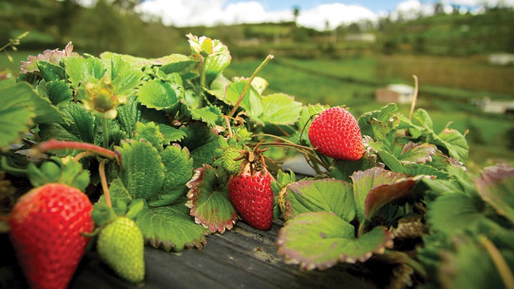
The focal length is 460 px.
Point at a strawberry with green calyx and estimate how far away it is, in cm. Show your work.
Pixel: (121, 240)
Edges: (104, 203), (133, 282)
Apparent span = √((133 - 104)² + (282 - 203)²) = 84 px
Physical span ≈ 4.1 cm
Distance from the camera = focal length × physical span / apparent span = 460 × 4.1 / 84 = 22.5 cm
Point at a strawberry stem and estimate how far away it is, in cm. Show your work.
Pixel: (76, 146)
Edges: (39, 143), (118, 155)
Apparent span = √((118 - 39)² + (155 - 143)²) = 80 px
Physical span ≈ 4.0 cm
Distance from the camera = focal length × physical span / apparent span = 460 × 4.0 / 80 = 23.0 cm
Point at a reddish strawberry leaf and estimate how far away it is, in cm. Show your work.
Pixel: (318, 198)
Edges: (278, 198), (353, 198)
Apparent span = 353 - 278 = 75 px
Physical span ≈ 4.5 cm
Distance from the camera = focal length × physical span / apparent span = 460 × 4.5 / 75 = 27.6 cm
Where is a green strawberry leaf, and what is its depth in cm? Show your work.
Pixel: (327, 241)
Edges: (277, 239), (392, 243)
Apparent span = √((392 - 277)² + (243 - 239)²) = 115 px
Physical span ≈ 5.8 cm
Distance from the camera = focal length × physical span / apparent span = 460 × 5.8 / 115 = 23.2 cm
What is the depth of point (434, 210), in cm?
22.5
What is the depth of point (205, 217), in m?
0.282
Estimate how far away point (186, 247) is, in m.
0.261
